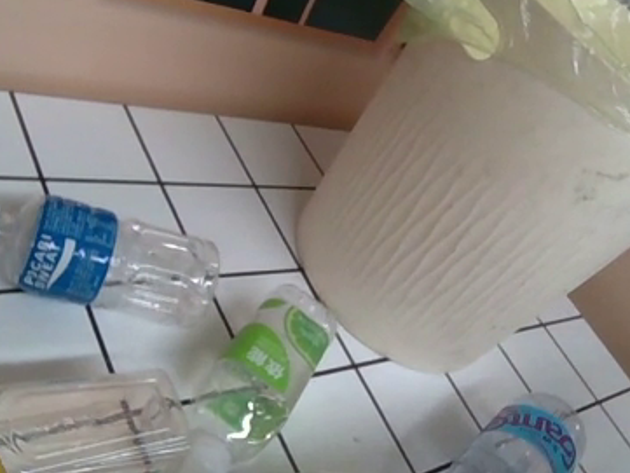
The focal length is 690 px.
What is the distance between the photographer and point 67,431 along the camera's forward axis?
362 mm

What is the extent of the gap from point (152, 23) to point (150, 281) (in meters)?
0.257

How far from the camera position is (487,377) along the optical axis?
2.111 ft

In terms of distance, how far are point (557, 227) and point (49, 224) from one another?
322 millimetres

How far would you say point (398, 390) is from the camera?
56.9cm

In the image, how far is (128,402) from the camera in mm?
392

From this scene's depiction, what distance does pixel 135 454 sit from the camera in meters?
0.380

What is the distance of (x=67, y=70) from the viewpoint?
593 millimetres

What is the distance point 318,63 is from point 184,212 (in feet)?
0.824

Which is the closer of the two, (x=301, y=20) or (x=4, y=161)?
(x=4, y=161)

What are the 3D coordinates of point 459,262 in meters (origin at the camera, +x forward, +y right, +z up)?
(0.498, 0.105, -0.019)

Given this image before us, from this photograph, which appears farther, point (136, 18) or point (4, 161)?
point (136, 18)

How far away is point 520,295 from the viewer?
0.514 metres

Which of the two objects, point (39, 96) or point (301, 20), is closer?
point (39, 96)

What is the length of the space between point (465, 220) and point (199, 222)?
0.738 ft

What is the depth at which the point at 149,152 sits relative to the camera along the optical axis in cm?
60.8

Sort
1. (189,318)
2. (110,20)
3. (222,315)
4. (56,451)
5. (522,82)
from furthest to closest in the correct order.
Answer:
(110,20) → (222,315) → (189,318) → (522,82) → (56,451)

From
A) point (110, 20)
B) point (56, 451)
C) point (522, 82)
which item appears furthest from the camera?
point (110, 20)

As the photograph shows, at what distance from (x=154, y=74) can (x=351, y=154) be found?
0.208 m

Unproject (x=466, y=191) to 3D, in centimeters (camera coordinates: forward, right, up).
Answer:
(47.7, 10.6, 3.1)

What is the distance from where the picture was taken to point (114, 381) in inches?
15.85

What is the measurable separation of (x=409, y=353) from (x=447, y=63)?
0.243 m

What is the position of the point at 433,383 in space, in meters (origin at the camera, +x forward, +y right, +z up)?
(0.600, 0.104, -0.128)
